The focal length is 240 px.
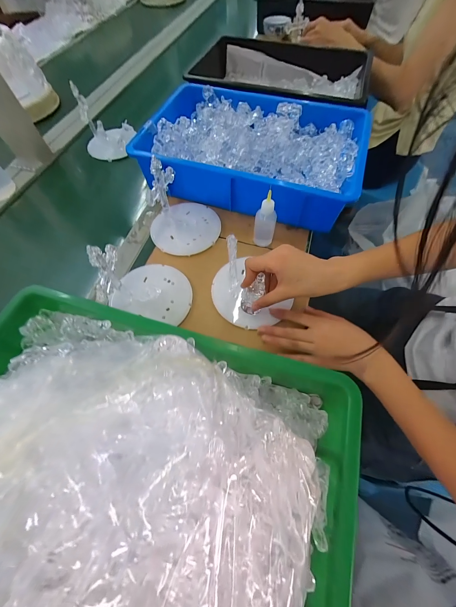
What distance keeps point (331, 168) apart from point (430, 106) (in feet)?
1.833

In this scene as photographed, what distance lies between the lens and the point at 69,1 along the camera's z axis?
3.989 feet

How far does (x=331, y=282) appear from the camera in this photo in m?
0.302

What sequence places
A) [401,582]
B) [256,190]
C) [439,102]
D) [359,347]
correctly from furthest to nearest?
[439,102] → [401,582] → [256,190] → [359,347]

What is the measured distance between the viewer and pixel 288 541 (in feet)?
0.518

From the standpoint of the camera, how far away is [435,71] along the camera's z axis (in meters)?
0.607

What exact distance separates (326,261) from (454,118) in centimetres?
84.5

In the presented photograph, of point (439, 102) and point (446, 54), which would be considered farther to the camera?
point (439, 102)

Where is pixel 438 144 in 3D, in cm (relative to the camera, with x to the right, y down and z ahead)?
(67.7, -51.4, 78.0)

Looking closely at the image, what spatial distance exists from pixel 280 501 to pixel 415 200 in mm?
1085

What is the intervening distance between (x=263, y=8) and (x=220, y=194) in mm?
1089

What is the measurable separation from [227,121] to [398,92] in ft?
1.649

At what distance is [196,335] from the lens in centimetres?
27.5

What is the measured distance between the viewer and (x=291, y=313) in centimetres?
36.1

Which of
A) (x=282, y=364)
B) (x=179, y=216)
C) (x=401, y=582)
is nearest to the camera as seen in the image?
(x=282, y=364)

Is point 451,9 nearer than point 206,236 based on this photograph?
No

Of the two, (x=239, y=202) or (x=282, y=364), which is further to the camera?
(x=239, y=202)

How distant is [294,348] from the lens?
0.331m

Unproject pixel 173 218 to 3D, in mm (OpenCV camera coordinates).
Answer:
(-104, -162, 461)

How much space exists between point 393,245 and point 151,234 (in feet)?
1.297

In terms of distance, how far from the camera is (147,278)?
16.06 inches

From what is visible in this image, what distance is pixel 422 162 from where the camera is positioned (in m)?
0.813

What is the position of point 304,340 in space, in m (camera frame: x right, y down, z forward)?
(0.104, 0.051, 0.331)
